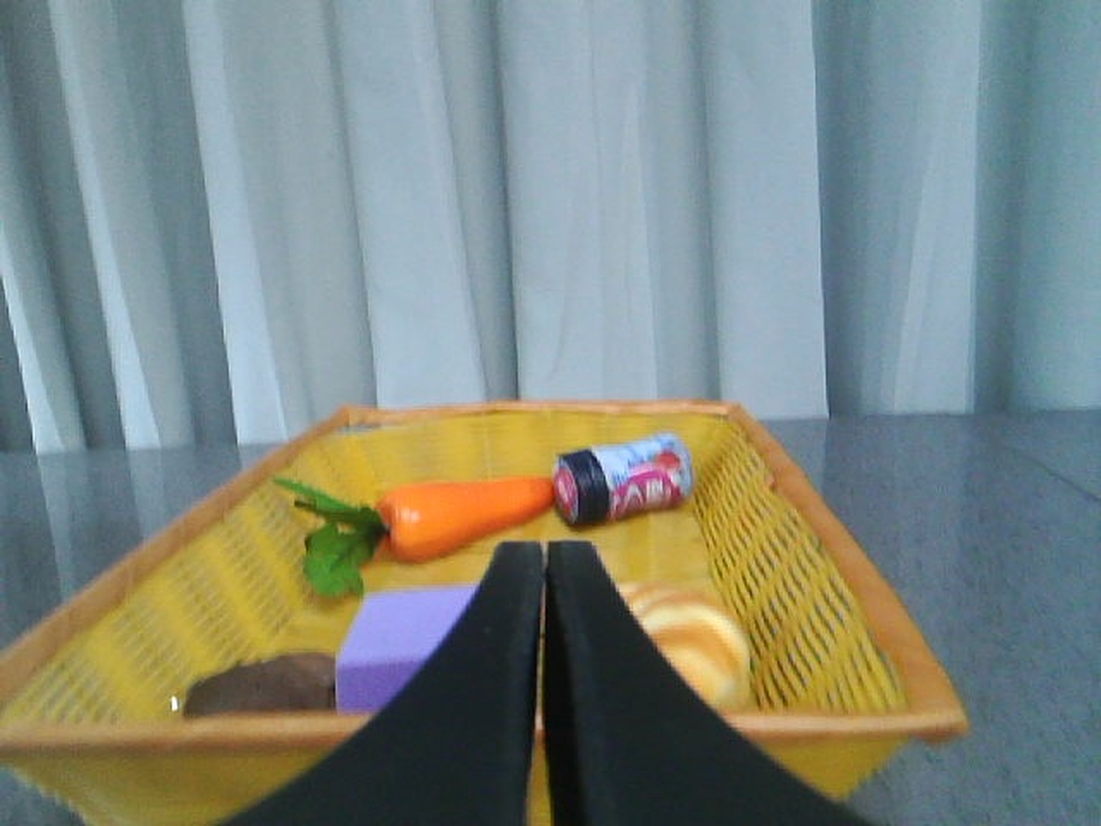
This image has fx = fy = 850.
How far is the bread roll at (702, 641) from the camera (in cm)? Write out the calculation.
Real size ≈ 5.8 cm
Edges: (653, 583), (749, 698)
Size in the image = sqrt((749 - 653)^2 + (698 - 583)^2) = 150 px
Depth = focal length * real size / size in the image = 850 * 5.8 / 150 = 32.9 cm
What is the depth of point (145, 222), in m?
0.727
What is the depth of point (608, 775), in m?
0.063
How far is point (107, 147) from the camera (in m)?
0.692
